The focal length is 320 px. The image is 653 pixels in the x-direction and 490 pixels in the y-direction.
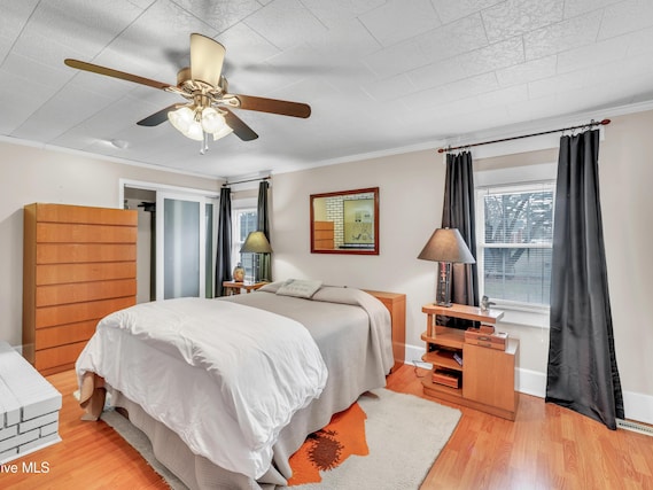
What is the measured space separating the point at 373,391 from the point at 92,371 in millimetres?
2233

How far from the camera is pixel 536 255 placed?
10.0 ft

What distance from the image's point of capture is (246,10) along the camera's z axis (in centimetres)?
148

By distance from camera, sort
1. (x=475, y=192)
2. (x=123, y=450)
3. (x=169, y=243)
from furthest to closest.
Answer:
1. (x=169, y=243)
2. (x=475, y=192)
3. (x=123, y=450)

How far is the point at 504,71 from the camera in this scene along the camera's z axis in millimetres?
2107

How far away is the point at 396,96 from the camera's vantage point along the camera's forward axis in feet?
7.92

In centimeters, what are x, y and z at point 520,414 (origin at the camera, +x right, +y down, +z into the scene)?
(153, 135, 264)

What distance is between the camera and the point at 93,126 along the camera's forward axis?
9.56ft

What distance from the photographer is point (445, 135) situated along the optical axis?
130 inches

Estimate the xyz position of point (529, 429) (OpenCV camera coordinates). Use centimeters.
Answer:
(147, 134, 243)

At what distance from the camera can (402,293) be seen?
145 inches

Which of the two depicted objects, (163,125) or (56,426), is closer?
(56,426)

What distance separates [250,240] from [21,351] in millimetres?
2773

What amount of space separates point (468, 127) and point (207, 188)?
3.89 metres

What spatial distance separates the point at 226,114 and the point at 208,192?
356 centimetres

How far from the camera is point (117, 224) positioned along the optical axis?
11.9ft

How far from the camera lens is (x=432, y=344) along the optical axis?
317 cm

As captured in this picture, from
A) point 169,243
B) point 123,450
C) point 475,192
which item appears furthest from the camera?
point 169,243

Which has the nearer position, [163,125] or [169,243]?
[163,125]

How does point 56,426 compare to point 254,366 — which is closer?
point 254,366

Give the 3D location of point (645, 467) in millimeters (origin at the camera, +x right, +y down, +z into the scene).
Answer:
(1924, 1347, 2055)

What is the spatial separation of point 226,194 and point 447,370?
4.07 m

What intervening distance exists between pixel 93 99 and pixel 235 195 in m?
2.99
